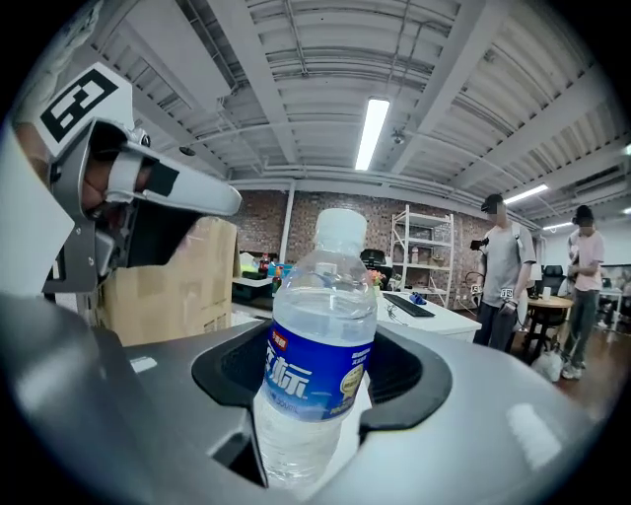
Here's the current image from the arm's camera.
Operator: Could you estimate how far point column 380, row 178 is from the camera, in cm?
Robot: 251.4 centimeters.
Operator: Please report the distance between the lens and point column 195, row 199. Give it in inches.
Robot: 3.3 inches.
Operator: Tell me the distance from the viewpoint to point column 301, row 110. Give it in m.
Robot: 1.635 meters.
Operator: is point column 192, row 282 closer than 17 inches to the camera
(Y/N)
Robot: Y.
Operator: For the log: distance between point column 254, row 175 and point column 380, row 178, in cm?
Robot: 282.4 centimeters.
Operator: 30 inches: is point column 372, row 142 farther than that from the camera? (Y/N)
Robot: Y.
